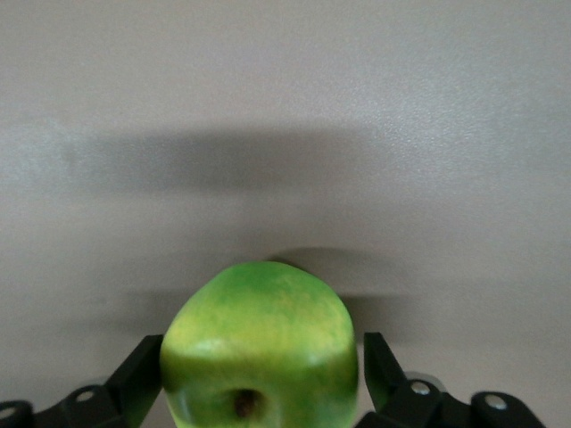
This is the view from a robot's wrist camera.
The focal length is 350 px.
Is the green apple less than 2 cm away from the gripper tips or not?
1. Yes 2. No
2
